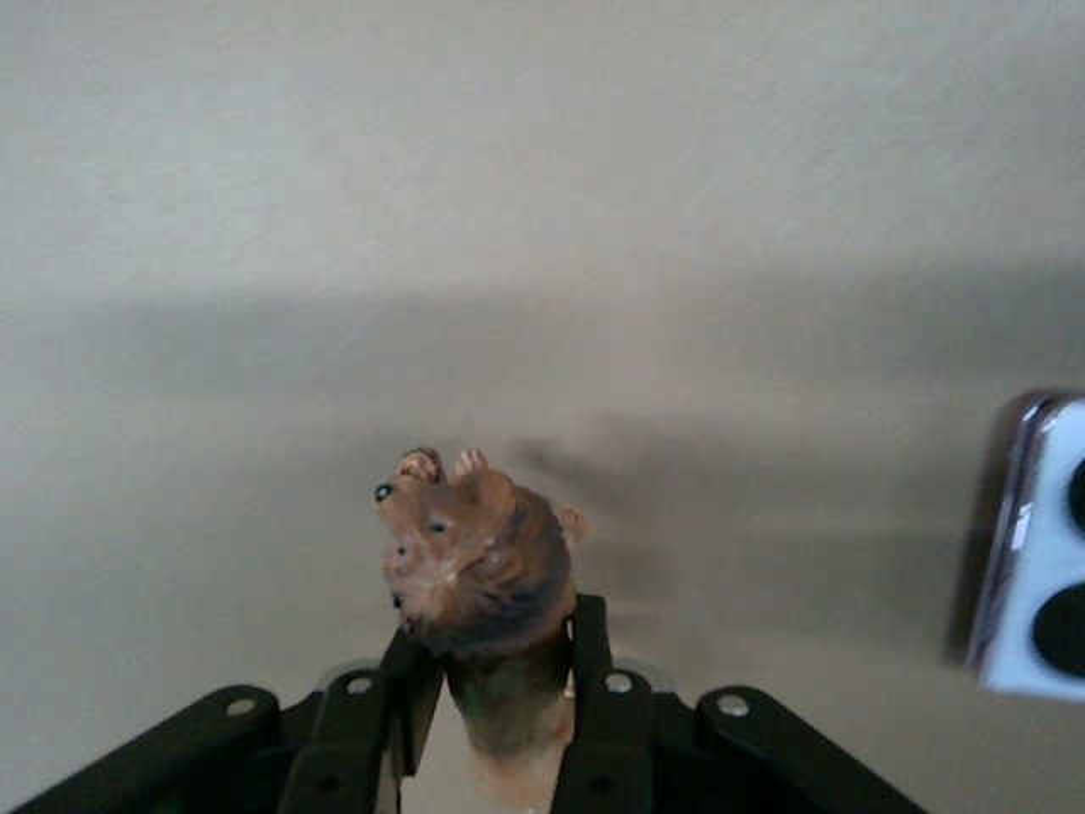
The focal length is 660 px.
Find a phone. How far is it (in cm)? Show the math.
Pixel: (1036, 567)
Edge pixels: (1025, 414), (1025, 694)
Span in the image = 694 − 414 = 280 px
Actual span ≈ 7.8 cm
Depth = focal length × actual span ÷ span in the image = 660 × 7.8 ÷ 280 = 18.4 cm
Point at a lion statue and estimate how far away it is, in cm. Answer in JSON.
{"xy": [482, 585], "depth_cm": 11.2}
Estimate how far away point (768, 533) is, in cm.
19.7
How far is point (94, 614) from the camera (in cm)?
23.9
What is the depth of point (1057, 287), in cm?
17.1
